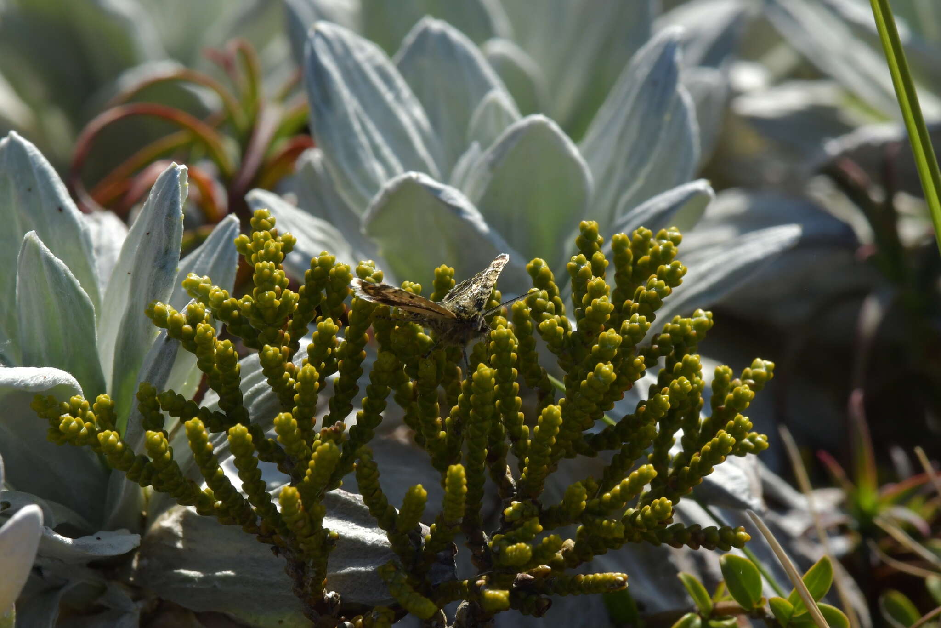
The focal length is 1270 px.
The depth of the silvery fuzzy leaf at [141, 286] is 6.8in.
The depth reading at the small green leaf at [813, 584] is 7.3in.
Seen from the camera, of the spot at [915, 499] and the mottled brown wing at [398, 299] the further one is the spot at [915, 499].
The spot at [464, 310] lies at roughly 6.5in from the camera.
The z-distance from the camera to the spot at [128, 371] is 7.0in.
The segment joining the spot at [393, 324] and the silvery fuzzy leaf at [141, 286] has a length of 1.4in.
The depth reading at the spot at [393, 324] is 6.7in.
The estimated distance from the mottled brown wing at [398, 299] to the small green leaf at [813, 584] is 3.1in.
